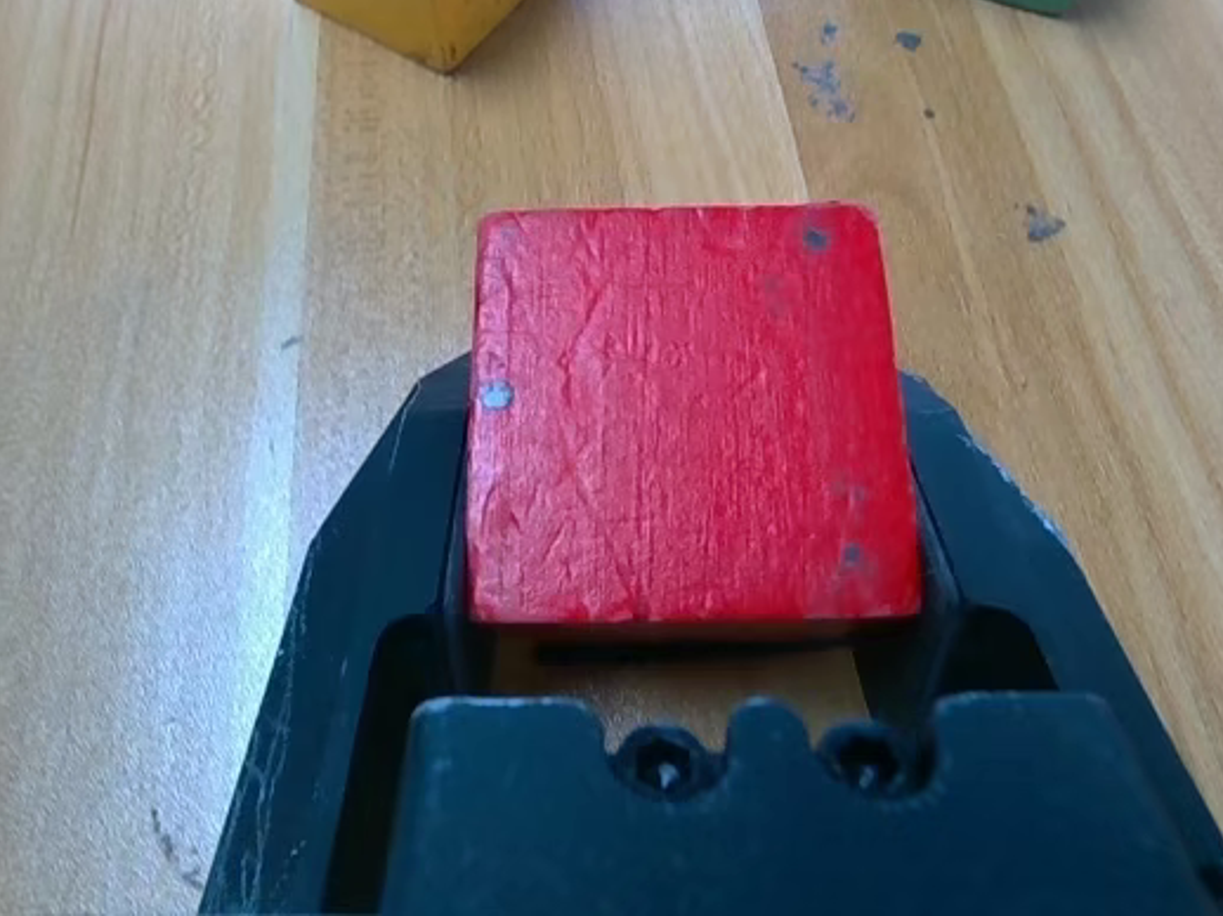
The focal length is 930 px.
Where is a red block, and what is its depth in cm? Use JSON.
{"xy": [683, 411], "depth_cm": 8.0}
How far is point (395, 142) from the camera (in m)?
0.158
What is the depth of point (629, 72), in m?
0.165
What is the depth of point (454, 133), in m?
0.159
